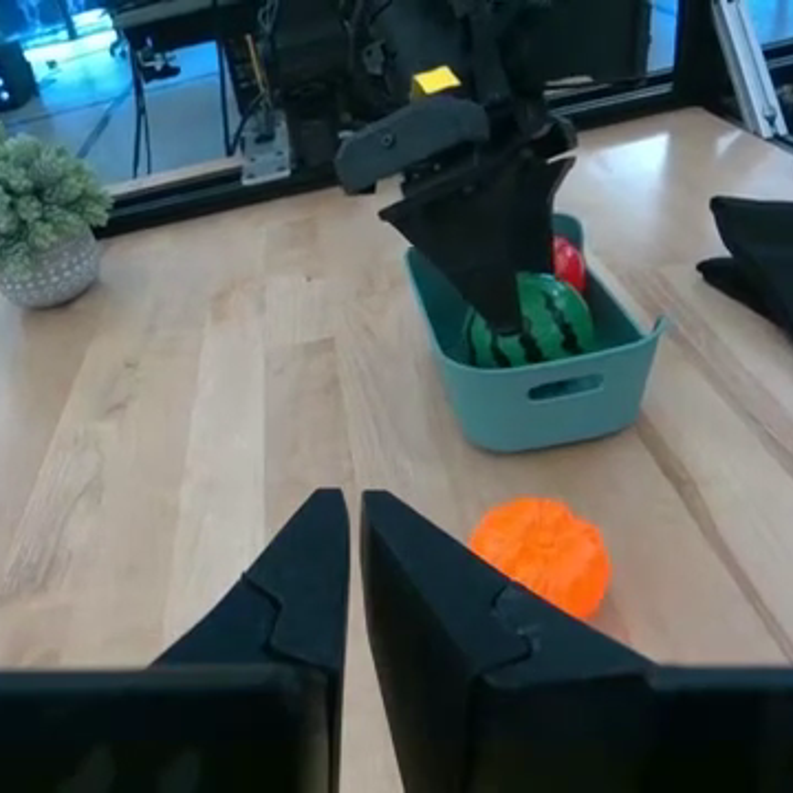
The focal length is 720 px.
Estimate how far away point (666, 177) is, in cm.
56.3
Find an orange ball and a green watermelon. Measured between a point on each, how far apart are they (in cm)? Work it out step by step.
Orange ball: pixel (534, 540), depth ~ 26.5 cm
Green watermelon: pixel (558, 329), depth ~ 33.6 cm
Offset in the image plane ~ 9.3 cm
Depth offset = 33.6 - 26.5 = 7.1 cm
Distance = sqrt(offset in the image plane**2 + depth offset**2) = sqrt(9.3**2 + 7.1**2) = 11.7 cm
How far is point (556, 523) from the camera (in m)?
0.269
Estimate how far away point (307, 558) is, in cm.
8.1
